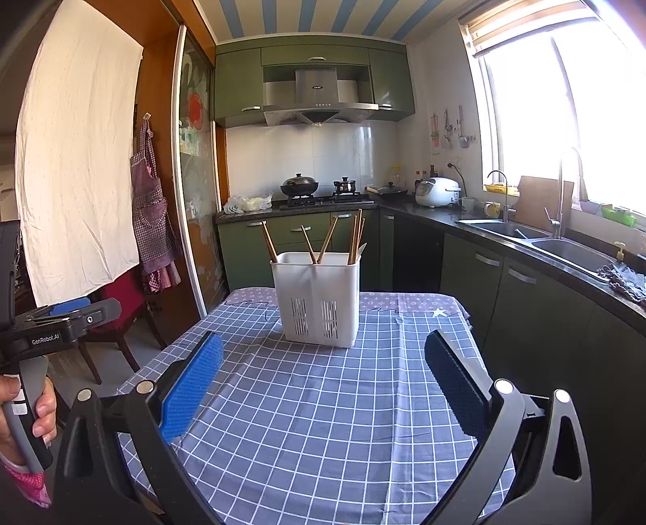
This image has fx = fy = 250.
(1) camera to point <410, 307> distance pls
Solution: Roughly 0.54 m.
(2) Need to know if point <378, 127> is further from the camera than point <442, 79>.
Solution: yes
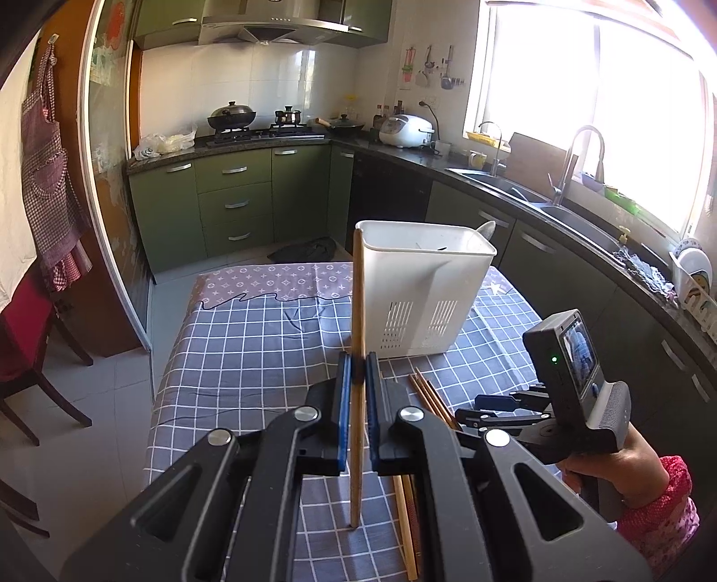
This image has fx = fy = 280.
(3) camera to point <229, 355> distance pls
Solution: Roughly 0.32 m.
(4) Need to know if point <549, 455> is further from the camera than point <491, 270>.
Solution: no
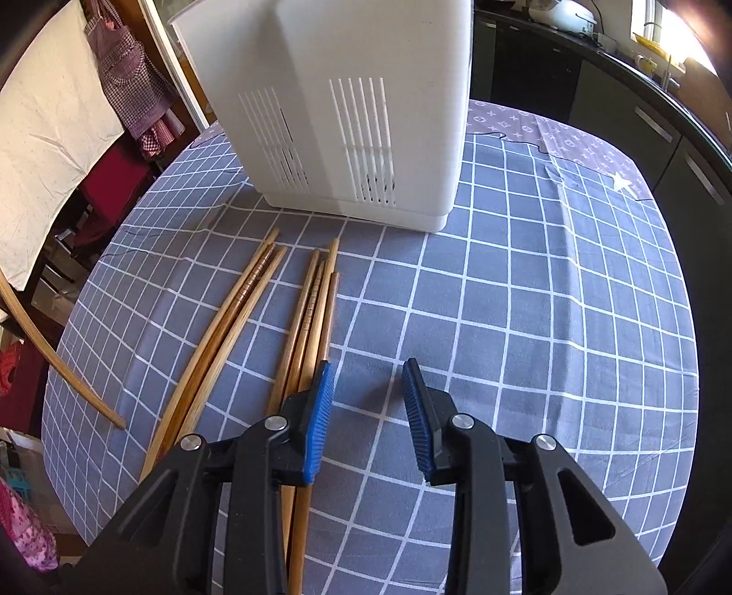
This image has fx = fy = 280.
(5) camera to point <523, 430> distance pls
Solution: Roughly 0.11 m.
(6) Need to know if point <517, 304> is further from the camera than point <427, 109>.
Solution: yes
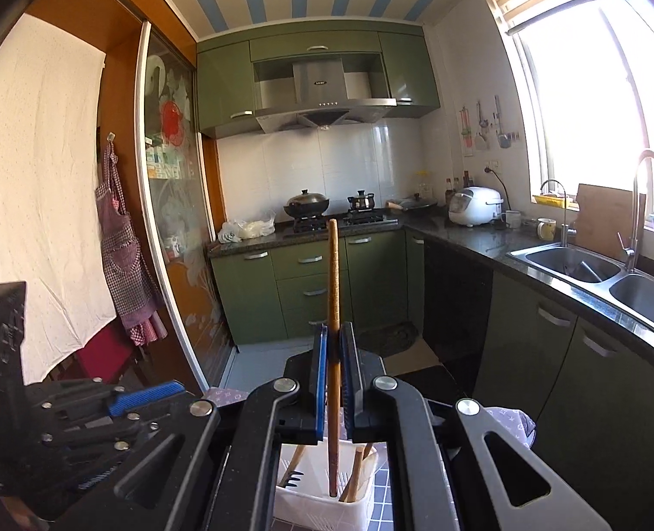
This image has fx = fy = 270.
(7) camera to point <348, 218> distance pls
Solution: Roughly 1.78 m.
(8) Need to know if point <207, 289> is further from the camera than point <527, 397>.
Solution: yes
